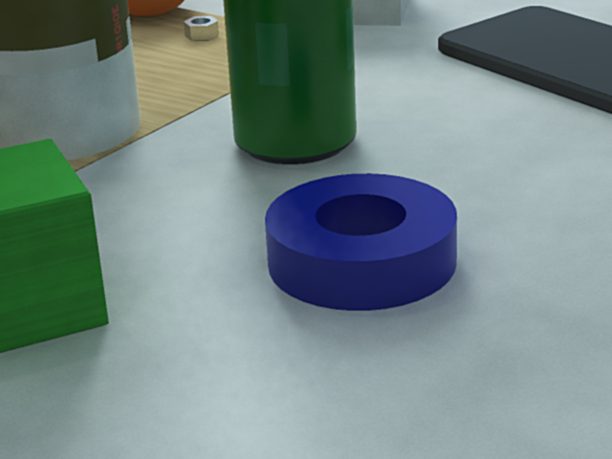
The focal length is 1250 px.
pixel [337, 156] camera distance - 52.8 centimeters
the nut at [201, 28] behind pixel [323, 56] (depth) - 16.0 centimeters
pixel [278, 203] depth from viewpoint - 44.9 centimeters
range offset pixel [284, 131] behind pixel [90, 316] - 10.0 centimeters
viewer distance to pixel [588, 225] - 46.4 centimeters
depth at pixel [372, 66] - 62.2 centimeters
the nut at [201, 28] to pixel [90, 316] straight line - 28.4 centimeters
